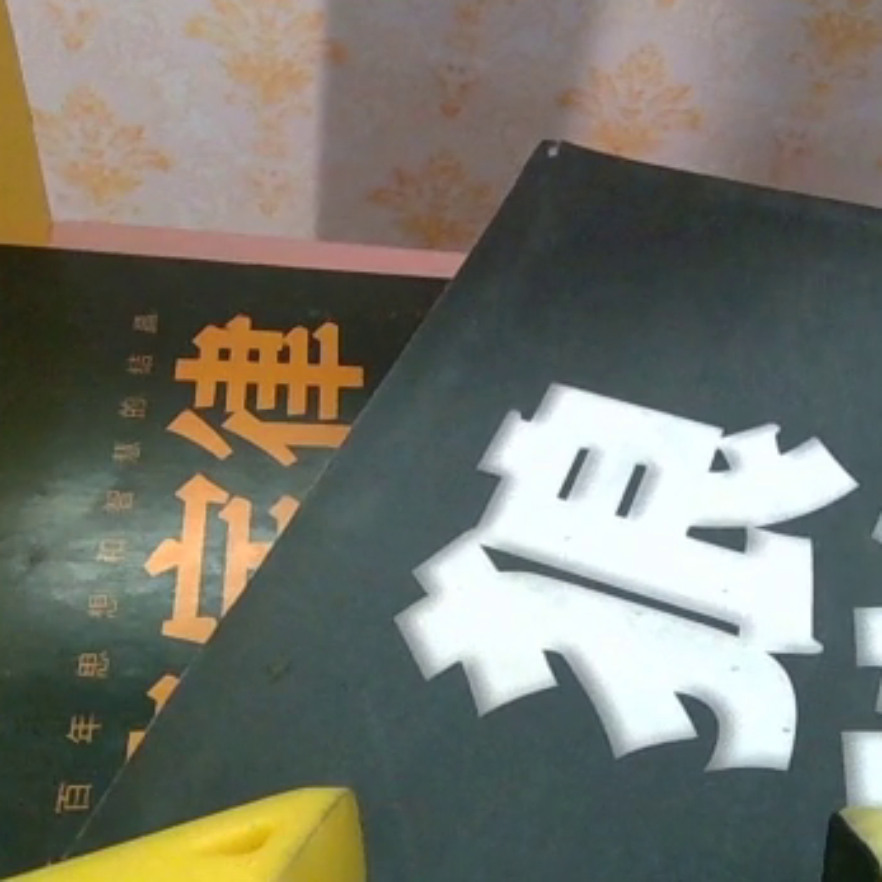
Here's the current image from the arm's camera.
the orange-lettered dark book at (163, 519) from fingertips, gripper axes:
left 57 mm, then up 11 mm, then forward 47 mm
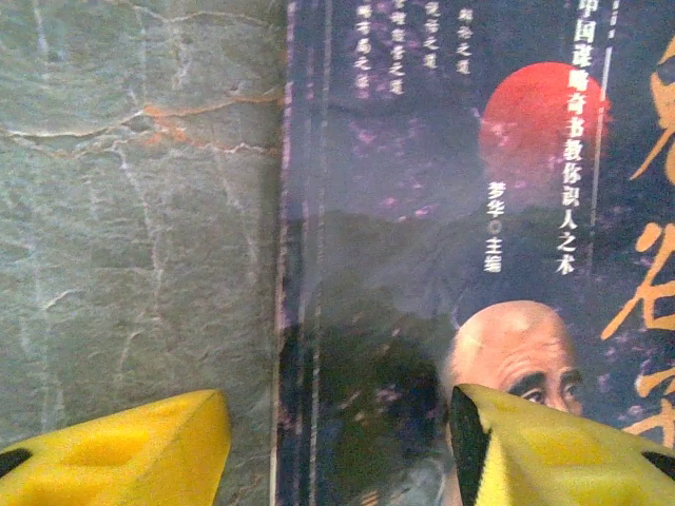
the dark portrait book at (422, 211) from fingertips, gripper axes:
right 20 mm, then up 38 mm, then forward 25 mm
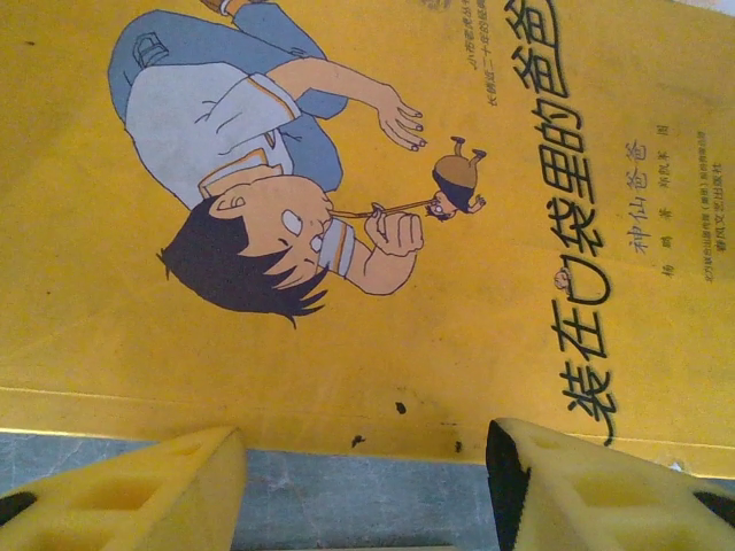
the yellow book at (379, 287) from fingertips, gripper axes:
right 2 mm, then up 25 mm, then forward 22 mm
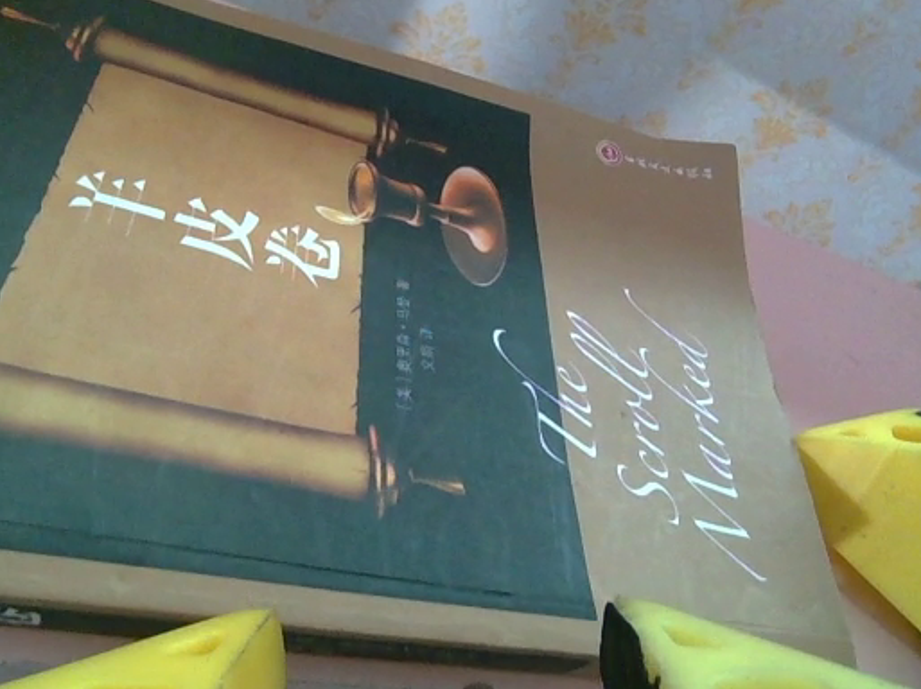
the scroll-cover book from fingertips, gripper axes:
left 24 mm, then up 26 mm, then forward 56 mm
